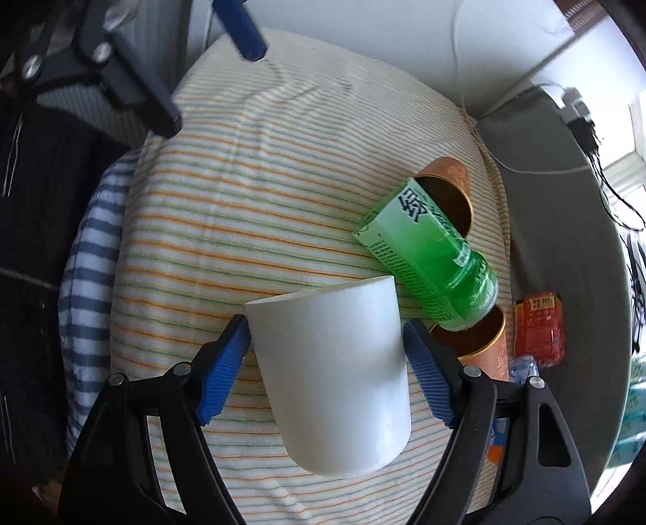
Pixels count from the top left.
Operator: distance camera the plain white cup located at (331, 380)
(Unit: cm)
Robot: 8.0 cm
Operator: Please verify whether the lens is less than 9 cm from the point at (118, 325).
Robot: nope
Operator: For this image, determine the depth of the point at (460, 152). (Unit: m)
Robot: 0.319 m
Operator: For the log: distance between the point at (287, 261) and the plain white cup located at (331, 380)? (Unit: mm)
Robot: 97 mm
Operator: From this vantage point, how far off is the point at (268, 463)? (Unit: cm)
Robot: 11.5 cm
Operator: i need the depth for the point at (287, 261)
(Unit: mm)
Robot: 164 mm
